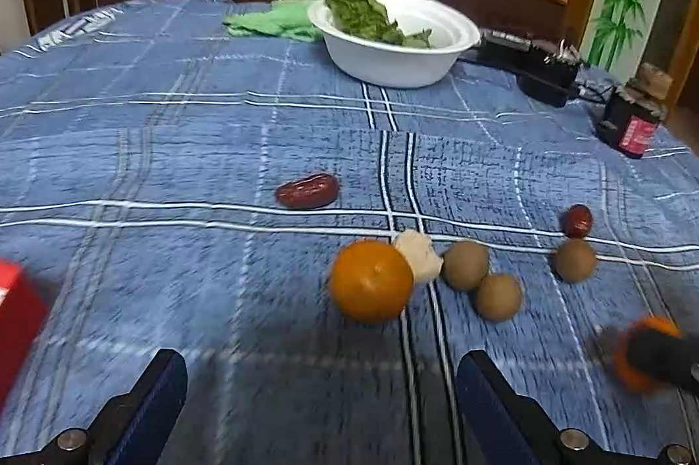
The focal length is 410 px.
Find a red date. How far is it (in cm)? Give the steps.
Pixel: (310, 193)
Edge pixels: (280, 203), (339, 183)
Span in the image = sqrt((339 - 280)**2 + (203 - 183)**2) = 62 px
Actual span ~ 3.1 cm
Depth = focal length * actual span / span in the image = 410 * 3.1 / 62 = 20.5 cm
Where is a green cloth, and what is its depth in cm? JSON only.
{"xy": [288, 15], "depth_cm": 40.8}
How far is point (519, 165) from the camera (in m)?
0.229
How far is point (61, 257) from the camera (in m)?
0.175
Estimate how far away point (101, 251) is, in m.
0.179
